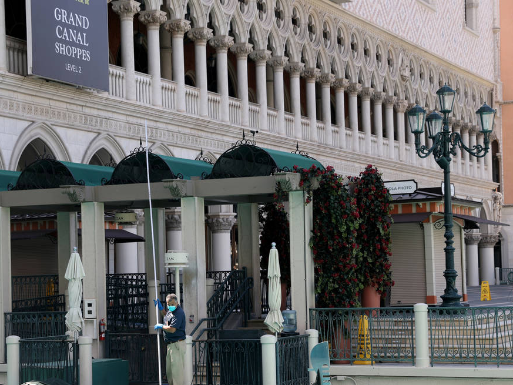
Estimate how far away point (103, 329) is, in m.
13.695
